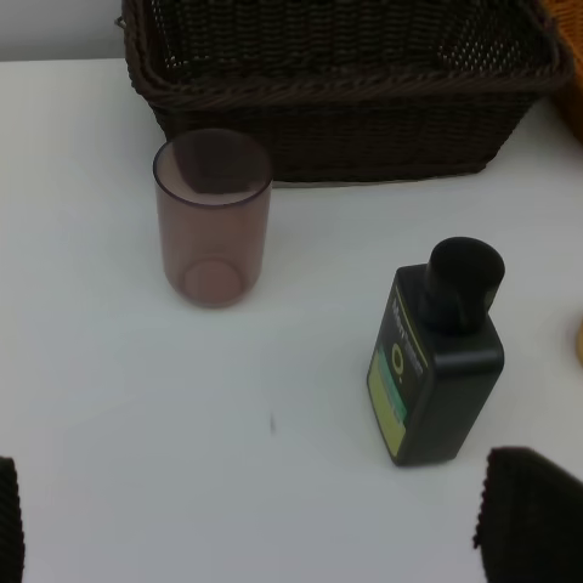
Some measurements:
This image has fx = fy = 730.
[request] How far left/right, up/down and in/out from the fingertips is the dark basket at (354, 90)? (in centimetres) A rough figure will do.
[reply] right by 8; up by 1; forward by 37
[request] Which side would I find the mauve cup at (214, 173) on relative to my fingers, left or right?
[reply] left
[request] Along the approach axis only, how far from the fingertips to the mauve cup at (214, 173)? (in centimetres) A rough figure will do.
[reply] 33
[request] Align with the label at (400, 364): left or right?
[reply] right
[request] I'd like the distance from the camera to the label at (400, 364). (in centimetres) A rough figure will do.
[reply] 37
